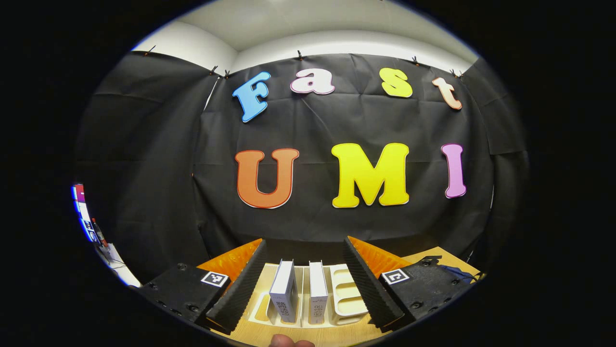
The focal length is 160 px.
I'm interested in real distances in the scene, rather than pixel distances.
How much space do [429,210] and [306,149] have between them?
604 mm

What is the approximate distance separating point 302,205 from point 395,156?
0.425 m

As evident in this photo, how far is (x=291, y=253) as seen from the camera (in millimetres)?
577

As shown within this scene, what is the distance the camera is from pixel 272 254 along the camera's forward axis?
58.9 cm

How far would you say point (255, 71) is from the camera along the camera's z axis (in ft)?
2.005

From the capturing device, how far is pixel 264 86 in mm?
588

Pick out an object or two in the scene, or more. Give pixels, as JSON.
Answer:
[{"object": "cream bookshelf", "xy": [349, 296]}]

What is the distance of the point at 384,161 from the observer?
530mm

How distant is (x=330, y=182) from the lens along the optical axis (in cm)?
55.5

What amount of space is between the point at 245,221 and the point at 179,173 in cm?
39.3

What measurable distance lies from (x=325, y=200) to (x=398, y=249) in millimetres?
437

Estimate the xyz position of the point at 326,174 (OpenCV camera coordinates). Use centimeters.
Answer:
(6.8, -0.3, 55.7)

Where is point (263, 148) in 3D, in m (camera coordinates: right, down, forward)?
(-0.175, -0.121, 0.582)

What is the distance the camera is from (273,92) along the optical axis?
1.917 ft

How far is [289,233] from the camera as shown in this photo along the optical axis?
1.867 feet
